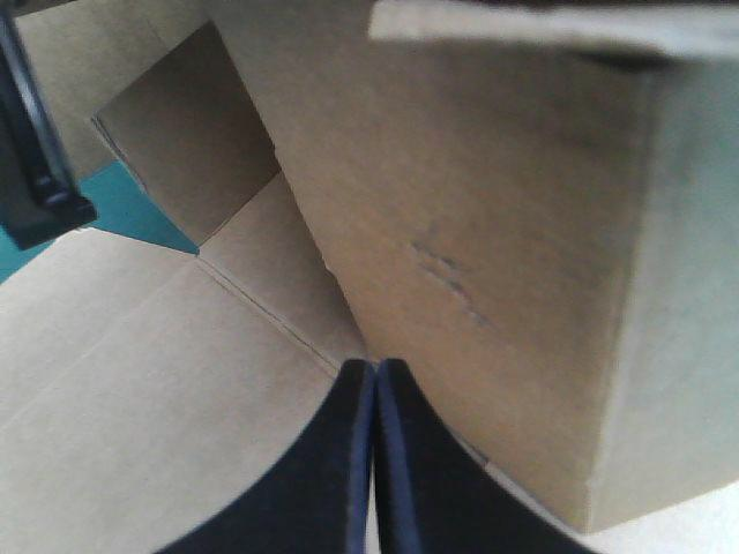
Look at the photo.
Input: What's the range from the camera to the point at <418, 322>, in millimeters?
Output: 161
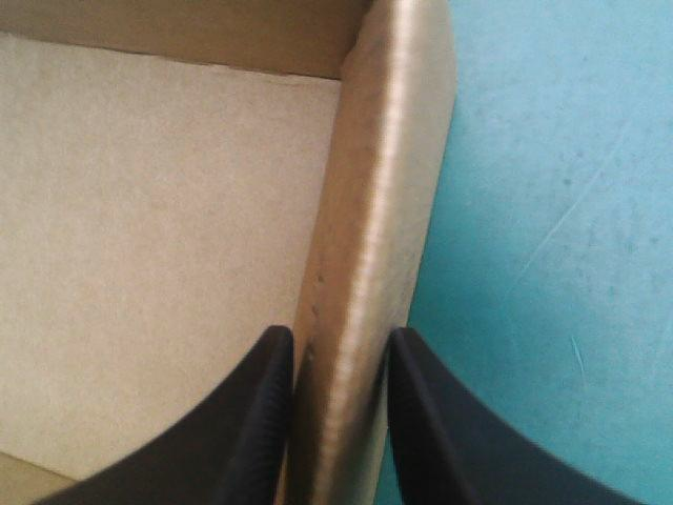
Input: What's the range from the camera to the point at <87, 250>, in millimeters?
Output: 209
